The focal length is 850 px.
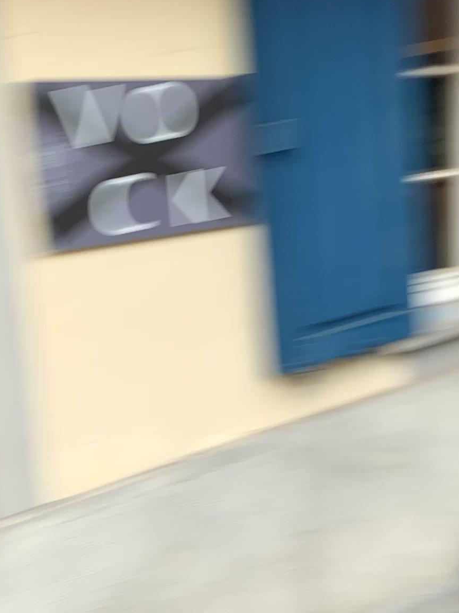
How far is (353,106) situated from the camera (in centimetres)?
243

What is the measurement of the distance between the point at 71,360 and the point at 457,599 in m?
1.61

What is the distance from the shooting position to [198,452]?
227 cm

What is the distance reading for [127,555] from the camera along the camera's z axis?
2.15 meters

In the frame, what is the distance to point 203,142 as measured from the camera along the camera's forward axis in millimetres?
2162

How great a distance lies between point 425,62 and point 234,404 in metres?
1.48

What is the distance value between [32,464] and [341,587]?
1.16 meters

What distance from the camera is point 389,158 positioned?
8.32 ft

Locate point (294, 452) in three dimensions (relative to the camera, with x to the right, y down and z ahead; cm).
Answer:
(19, 42, 246)

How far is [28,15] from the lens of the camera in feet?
6.14

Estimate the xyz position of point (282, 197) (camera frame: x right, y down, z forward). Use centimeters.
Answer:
(14, -30, 230)

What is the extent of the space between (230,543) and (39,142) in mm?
1187

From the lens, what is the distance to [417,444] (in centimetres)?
280

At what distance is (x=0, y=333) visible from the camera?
6.25ft

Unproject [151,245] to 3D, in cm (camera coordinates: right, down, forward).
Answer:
(-19, -15, 211)

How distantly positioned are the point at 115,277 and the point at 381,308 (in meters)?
0.91

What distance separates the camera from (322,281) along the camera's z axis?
2.42 metres
